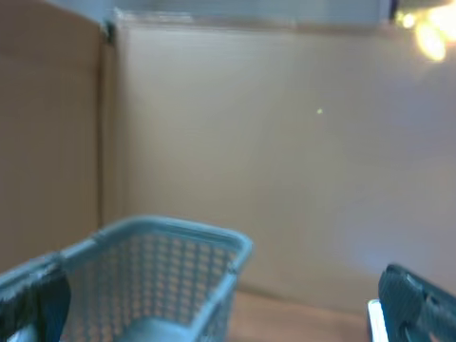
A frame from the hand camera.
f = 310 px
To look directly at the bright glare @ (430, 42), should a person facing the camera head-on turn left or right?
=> left
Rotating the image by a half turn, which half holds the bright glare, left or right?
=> left
